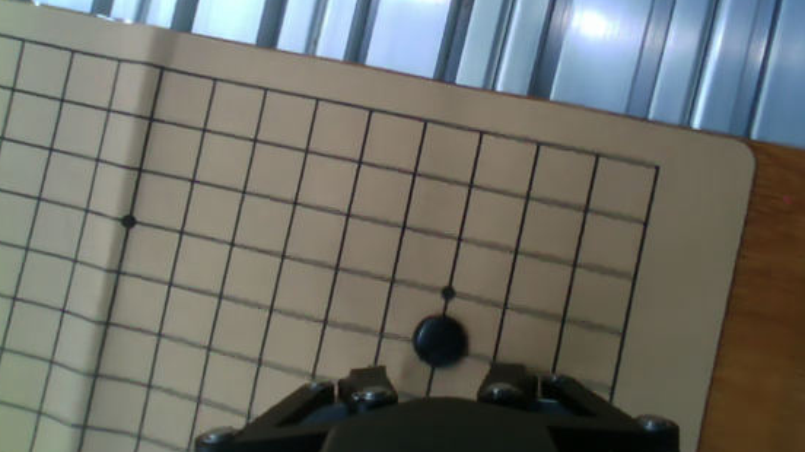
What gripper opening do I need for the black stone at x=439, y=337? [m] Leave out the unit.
0.022
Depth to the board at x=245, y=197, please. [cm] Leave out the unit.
28.2
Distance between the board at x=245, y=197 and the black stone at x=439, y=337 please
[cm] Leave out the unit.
10.2
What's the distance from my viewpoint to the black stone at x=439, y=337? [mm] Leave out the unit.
268
